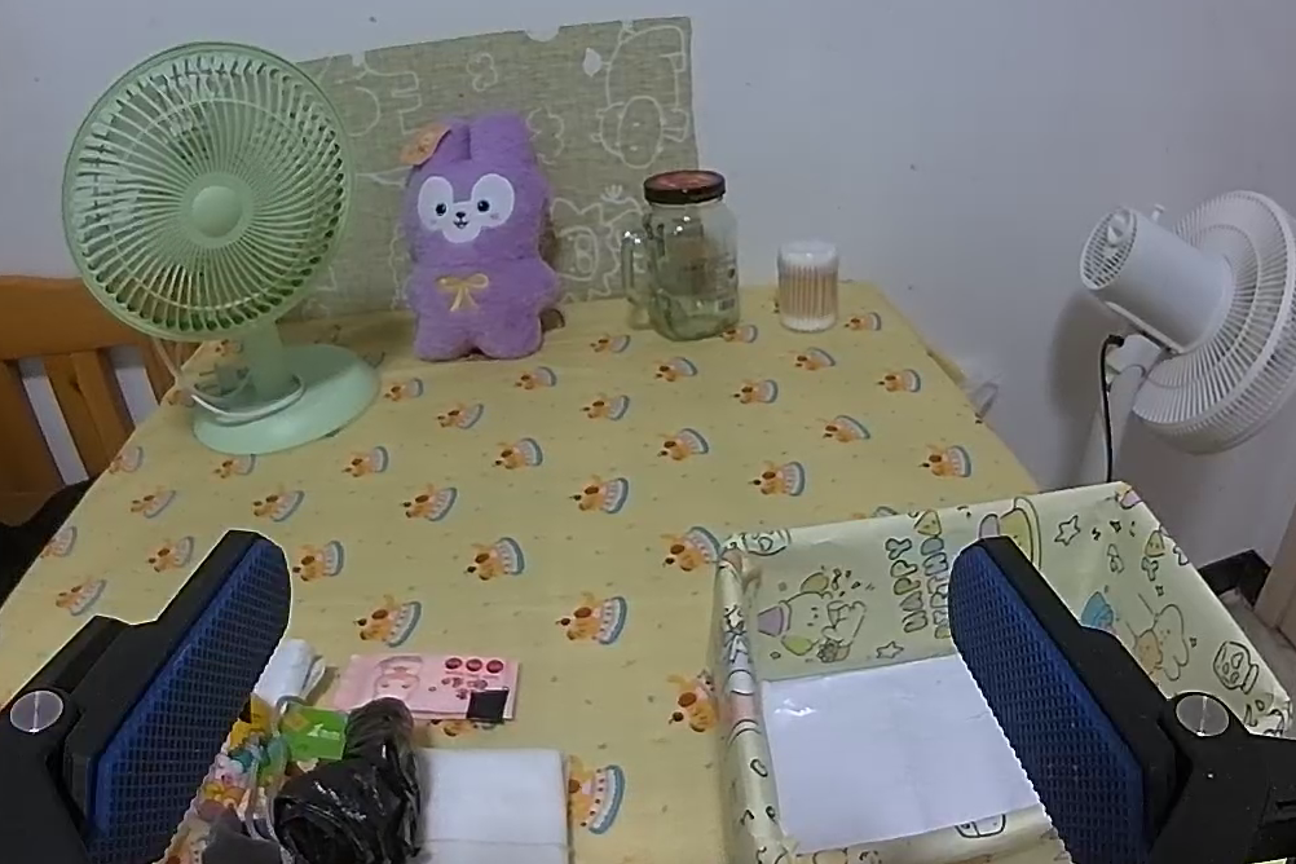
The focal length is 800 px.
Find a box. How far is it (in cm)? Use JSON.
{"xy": [820, 599], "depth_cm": 31.7}
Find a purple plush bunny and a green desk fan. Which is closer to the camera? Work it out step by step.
Purple plush bunny: pixel (483, 289), depth ≈ 68.9 cm
Green desk fan: pixel (203, 172), depth ≈ 47.3 cm
Depths: 47.3 < 68.9
Answer: green desk fan
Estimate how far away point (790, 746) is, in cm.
30.4
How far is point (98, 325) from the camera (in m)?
0.764
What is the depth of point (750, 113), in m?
0.753
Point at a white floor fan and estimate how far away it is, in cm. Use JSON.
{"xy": [1222, 295], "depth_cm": 63.1}
